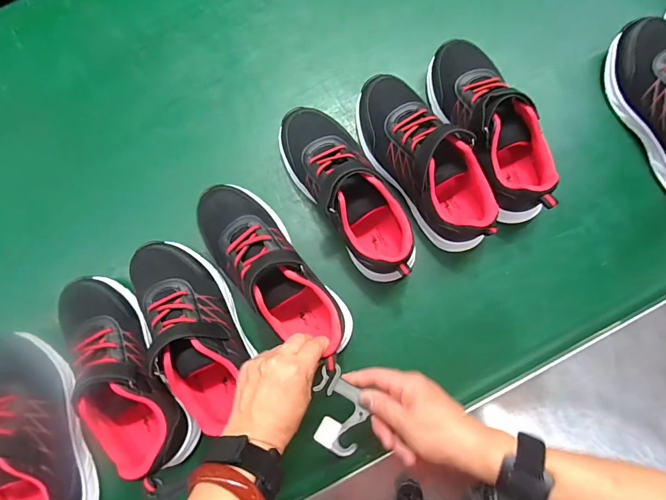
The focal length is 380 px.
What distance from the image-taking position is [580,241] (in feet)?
1.542

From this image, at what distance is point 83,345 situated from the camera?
405 millimetres

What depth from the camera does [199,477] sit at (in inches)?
11.84

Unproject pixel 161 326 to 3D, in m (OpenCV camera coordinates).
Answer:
(-0.185, 0.083, 0.406)

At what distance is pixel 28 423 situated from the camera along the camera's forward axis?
40.5cm

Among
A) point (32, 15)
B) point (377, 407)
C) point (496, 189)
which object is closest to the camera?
point (377, 407)

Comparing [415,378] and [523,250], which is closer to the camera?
[415,378]

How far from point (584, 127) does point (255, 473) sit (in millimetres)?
568

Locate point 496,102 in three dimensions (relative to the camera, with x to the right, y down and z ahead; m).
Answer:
(0.174, -0.157, 0.400)

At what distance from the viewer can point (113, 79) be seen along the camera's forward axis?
0.540m

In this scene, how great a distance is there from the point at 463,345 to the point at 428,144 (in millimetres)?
242

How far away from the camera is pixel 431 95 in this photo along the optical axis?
0.496 metres

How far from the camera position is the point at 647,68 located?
463mm

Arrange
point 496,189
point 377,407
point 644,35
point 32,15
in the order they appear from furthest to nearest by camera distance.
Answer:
1. point 32,15
2. point 644,35
3. point 496,189
4. point 377,407

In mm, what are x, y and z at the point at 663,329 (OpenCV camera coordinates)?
(378, 91, 430)

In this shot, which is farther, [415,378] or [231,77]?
[231,77]

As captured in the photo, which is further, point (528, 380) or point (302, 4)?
point (302, 4)

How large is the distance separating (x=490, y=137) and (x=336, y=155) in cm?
17.3

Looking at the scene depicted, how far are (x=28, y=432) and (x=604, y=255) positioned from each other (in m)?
0.692

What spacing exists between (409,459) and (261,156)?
39.7 cm

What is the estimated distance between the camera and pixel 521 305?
45.7 centimetres

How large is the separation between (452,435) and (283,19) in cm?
55.5

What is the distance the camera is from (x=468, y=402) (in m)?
0.439
